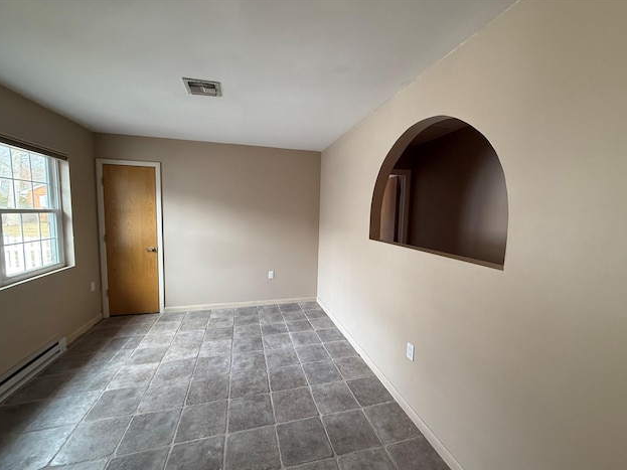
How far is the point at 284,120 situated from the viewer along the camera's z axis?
255 centimetres

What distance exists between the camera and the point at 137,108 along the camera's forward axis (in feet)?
7.63

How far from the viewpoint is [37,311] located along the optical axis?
7.21ft

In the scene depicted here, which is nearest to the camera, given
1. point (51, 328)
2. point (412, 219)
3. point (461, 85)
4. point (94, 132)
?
point (461, 85)

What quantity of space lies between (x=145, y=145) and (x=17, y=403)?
275 centimetres

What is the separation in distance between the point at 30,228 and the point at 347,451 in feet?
10.3

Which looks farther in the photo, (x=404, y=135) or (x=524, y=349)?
(x=404, y=135)

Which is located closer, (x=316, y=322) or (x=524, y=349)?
(x=524, y=349)

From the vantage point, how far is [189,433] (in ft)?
5.26

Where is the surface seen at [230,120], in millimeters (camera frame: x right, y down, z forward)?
(-843, -1171, 2584)

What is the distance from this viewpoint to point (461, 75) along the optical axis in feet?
4.52

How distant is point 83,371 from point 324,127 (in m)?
3.21

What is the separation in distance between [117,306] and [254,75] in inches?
133

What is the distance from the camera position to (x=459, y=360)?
54.8 inches

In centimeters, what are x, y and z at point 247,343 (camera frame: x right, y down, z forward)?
(-72, 117, 272)

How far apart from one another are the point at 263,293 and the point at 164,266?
1.40 metres

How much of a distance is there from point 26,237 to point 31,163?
66 centimetres

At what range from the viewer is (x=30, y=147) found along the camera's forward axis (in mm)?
2117

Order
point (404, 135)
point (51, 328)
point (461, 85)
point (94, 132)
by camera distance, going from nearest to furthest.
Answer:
point (461, 85), point (404, 135), point (51, 328), point (94, 132)

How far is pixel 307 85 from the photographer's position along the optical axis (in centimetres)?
184

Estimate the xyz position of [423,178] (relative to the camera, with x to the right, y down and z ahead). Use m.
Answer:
(1.62, -0.83, 3.74)

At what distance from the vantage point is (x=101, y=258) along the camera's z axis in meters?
3.19

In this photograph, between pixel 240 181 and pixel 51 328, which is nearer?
pixel 51 328
